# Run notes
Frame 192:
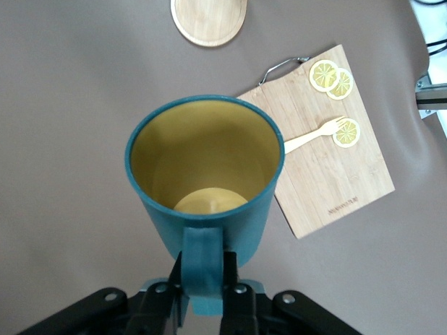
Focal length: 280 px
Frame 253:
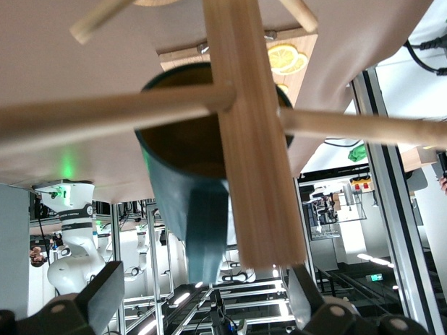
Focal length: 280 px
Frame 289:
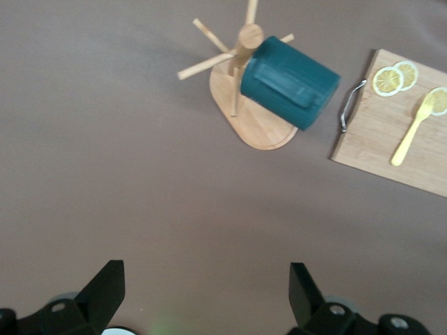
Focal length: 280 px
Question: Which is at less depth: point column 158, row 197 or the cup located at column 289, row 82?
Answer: The cup located at column 289, row 82.

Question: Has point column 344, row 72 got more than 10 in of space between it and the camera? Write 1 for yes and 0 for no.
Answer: 1

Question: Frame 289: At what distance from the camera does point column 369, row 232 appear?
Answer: 25.8 in.

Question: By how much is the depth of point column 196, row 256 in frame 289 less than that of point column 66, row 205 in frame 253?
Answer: 16.6 in.

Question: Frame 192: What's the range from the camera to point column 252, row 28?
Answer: 20.9 in.

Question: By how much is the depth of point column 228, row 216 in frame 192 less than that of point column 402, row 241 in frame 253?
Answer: 14.0 in.

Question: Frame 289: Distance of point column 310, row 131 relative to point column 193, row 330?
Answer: 22.2 in.

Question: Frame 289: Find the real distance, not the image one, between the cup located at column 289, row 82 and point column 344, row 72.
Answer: 13.5 in.

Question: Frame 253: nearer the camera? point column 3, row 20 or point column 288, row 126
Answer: Point column 288, row 126.

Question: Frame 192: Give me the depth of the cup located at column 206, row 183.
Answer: 8.9 in.

